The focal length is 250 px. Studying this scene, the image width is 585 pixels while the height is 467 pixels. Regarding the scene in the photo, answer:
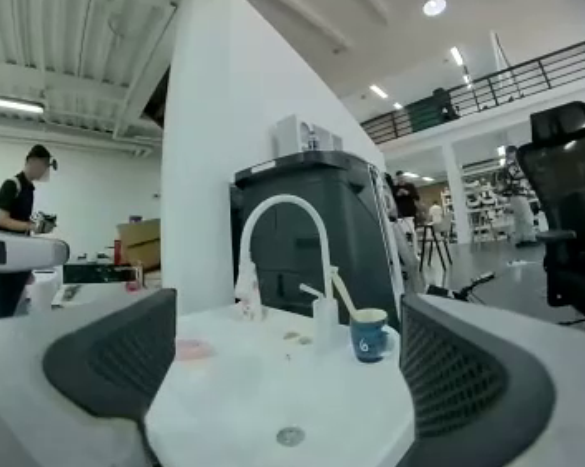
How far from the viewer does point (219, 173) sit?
1.039 m

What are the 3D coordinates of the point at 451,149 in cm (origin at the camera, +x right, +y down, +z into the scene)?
(337.4, -161.8, 454.9)

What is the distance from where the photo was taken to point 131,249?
6.180 feet

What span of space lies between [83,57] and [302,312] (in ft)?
10.025

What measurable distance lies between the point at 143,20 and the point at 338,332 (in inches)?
101.37

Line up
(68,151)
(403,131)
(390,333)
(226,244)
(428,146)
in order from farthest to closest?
(403,131) → (428,146) → (68,151) → (226,244) → (390,333)

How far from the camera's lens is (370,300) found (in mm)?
912

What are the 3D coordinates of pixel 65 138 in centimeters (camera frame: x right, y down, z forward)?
(-351.4, -126.9, 285.0)

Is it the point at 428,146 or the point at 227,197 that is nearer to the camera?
the point at 227,197

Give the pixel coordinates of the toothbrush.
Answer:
[340,297]

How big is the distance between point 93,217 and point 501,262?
5.862 metres

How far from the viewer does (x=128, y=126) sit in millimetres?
3066

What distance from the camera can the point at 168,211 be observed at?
100.5cm

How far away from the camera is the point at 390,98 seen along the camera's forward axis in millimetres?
5917

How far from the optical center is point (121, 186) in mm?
3623

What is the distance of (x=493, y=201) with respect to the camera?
14.796ft

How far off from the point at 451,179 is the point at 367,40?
4134mm

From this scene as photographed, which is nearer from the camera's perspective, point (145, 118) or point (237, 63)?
point (237, 63)
